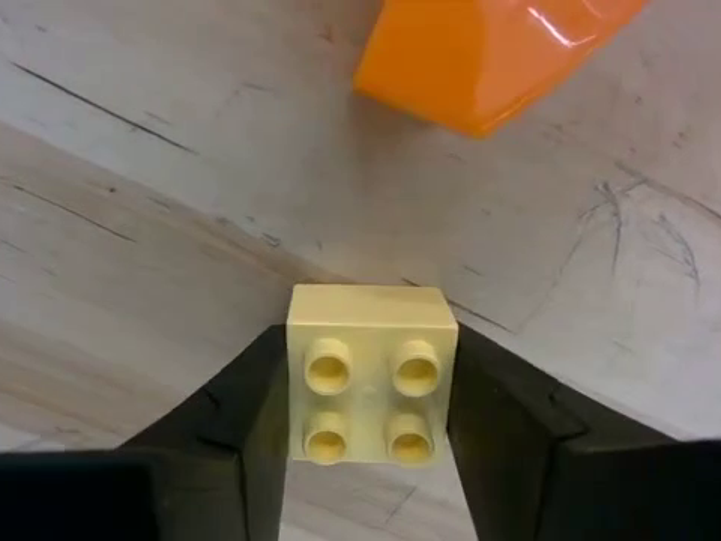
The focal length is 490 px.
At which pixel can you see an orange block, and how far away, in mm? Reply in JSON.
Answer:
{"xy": [494, 54], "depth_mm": 64}

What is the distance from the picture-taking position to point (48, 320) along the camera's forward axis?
0.356 ft

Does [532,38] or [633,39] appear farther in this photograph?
[633,39]

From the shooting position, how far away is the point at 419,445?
0.324 feet

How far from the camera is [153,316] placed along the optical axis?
109mm

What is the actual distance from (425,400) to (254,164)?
5.8 cm

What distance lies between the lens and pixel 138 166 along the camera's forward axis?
0.097 metres

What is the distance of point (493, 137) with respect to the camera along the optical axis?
98 mm

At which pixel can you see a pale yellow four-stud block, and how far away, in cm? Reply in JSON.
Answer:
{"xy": [371, 394], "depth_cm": 9.6}

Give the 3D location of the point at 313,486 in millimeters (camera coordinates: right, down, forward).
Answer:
(-12, 56, 127)

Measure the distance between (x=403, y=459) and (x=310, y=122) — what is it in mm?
68

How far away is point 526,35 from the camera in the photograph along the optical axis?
6.3 cm

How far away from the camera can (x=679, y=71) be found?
95 mm

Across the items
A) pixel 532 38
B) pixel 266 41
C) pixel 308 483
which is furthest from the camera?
pixel 308 483

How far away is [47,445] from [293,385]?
76mm

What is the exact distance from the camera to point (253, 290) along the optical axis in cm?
10.7

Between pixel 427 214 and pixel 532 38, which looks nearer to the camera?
pixel 532 38

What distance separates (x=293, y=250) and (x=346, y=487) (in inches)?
2.58

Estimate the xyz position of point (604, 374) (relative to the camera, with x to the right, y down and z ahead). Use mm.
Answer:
(56, 24, 117)
